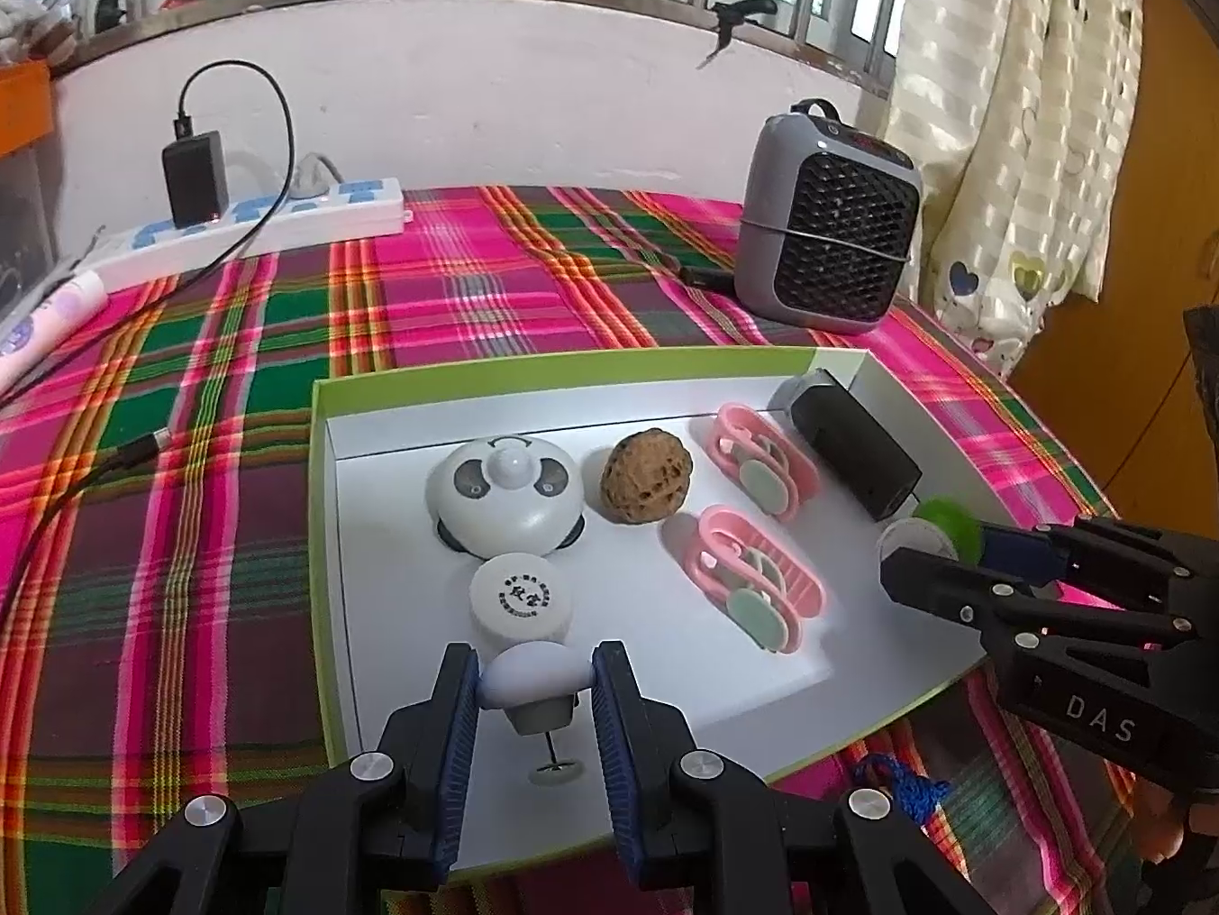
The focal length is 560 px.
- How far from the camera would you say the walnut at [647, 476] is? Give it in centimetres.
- 16 centimetres.
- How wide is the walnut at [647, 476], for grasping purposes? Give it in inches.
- 1 inch.
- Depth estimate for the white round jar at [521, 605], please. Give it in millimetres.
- 135 millimetres.
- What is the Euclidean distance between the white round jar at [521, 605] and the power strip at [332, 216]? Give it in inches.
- 13 inches.
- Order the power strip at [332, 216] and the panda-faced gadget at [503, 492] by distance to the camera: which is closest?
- The panda-faced gadget.
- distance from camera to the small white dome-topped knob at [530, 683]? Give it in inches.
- 4 inches.
